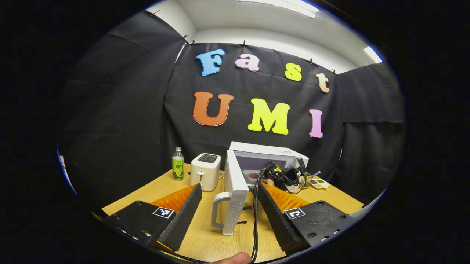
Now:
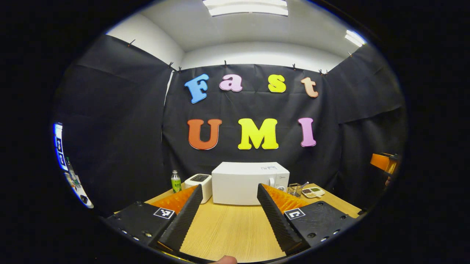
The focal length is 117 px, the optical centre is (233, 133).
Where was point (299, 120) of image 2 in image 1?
[310, 110]
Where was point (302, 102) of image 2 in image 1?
[314, 94]
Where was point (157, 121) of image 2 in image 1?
[160, 90]
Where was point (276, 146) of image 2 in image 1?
[286, 131]
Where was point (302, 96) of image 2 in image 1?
[315, 89]
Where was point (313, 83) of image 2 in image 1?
[326, 80]
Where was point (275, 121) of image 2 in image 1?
[288, 106]
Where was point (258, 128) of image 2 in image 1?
[271, 111]
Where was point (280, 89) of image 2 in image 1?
[296, 77]
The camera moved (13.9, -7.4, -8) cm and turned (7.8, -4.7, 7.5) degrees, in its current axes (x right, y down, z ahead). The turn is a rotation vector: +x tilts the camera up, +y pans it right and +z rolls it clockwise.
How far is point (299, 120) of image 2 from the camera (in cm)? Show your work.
Match in image 1: (310, 110)
Lens distortion: too large to triangulate
Depth ≈ 89.6 cm
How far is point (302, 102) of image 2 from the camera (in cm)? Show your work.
Match in image 1: (314, 94)
Lens distortion: too large to triangulate
Depth ≈ 92.4 cm
